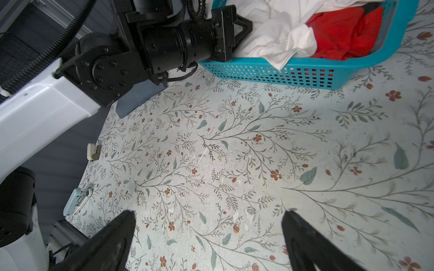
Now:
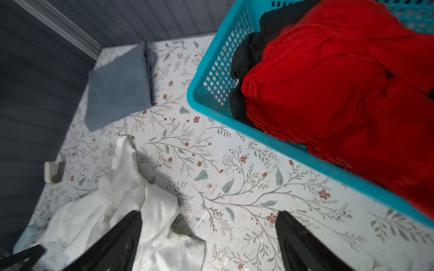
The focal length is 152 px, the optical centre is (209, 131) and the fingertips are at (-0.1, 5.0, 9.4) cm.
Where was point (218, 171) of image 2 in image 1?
[215, 117]
